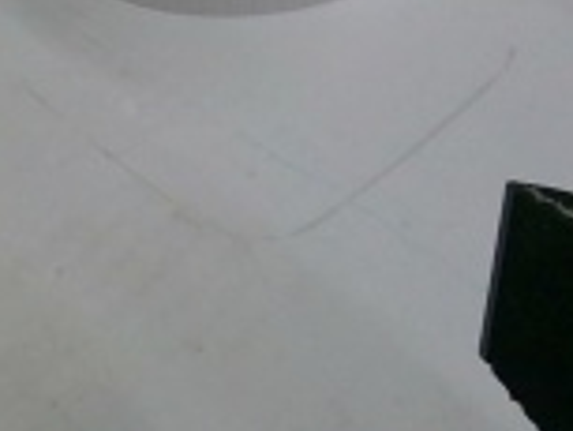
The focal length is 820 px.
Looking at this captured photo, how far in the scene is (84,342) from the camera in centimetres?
22.1

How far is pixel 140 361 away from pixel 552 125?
0.153 metres

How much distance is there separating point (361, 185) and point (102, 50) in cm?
11.5

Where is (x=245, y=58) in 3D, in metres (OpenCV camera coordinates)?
(-0.016, -0.058, 0.305)

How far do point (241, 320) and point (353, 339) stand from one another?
0.098ft

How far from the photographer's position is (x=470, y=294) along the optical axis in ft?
0.782

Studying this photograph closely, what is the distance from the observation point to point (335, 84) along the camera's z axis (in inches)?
11.61

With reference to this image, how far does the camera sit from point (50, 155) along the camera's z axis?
268 mm

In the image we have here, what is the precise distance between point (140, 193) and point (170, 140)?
0.085ft

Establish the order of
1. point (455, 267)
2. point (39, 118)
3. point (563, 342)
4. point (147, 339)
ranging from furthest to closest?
point (39, 118) > point (455, 267) > point (147, 339) > point (563, 342)

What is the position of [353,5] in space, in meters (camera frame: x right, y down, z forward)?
(0.024, -0.081, 0.326)

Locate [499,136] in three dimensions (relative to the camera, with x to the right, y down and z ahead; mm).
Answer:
(65, -25, 279)

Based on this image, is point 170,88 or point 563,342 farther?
point 170,88

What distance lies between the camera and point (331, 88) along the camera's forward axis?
294mm

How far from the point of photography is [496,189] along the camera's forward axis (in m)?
0.265

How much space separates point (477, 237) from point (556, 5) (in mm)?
120

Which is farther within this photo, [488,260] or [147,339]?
[488,260]

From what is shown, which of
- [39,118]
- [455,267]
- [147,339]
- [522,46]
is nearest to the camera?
[147,339]

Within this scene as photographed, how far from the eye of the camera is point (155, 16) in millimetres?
321

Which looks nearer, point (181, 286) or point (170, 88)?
point (181, 286)

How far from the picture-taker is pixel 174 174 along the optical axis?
0.264 m

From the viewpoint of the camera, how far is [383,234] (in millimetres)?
251
